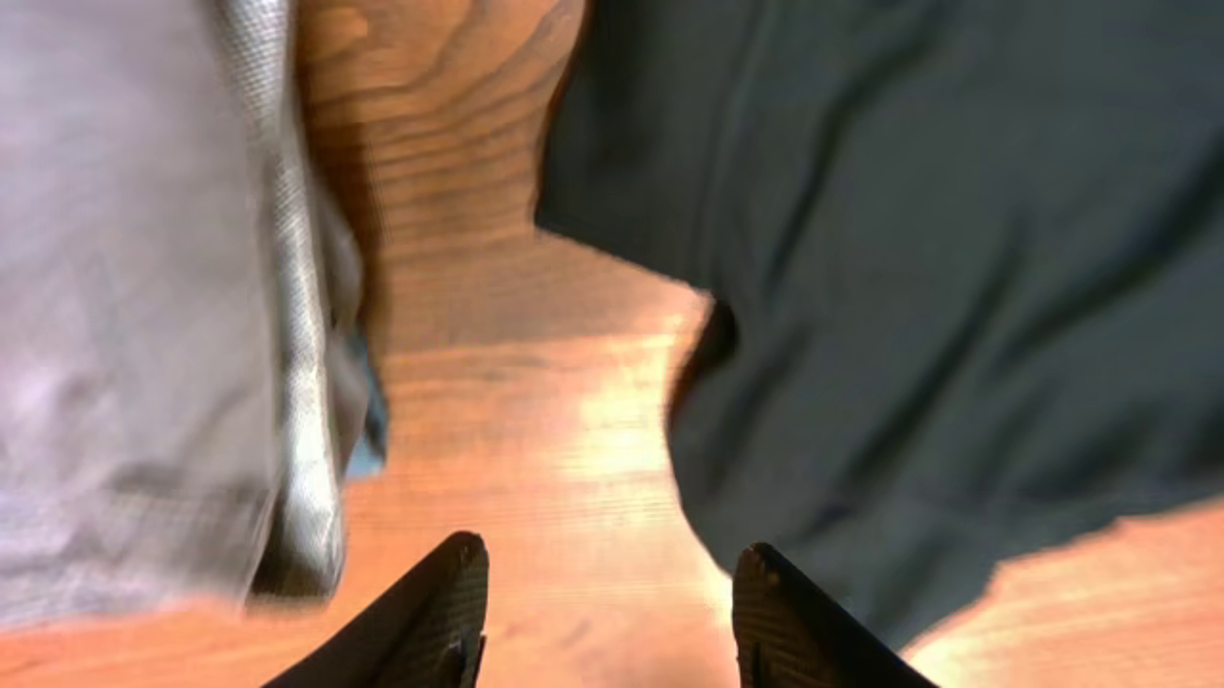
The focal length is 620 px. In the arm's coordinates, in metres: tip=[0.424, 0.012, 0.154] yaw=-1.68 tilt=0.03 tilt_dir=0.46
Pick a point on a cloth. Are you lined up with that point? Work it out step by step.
Cloth: at (920, 171)
Where the gripper would land: (621, 263)
Offset right in the picture ≈ 0.108 m
Offset up in the picture ≈ 0.036 m
Picture right, in the arm's axes = (cos(yaw), sin(yaw)) = (cos(-1.68), sin(-1.68)) = (-0.109, -0.994)
Picture up, in the arm's axes = (-sin(yaw), cos(yaw)) = (0.994, -0.109)
Move = offset right × picture right + offset up × picture up = 0.108 × (-0.109, -0.994) + 0.036 × (0.994, -0.109) = (0.024, -0.111) m
New position = tip + move = (0.424, 0.012) + (0.024, -0.111) = (0.448, -0.099) m
Distance to move = √(0.024² + (-0.111)²) = 0.114 m
Lined up (within 0.02 m)? 0.114 ≥ 0.02, so no
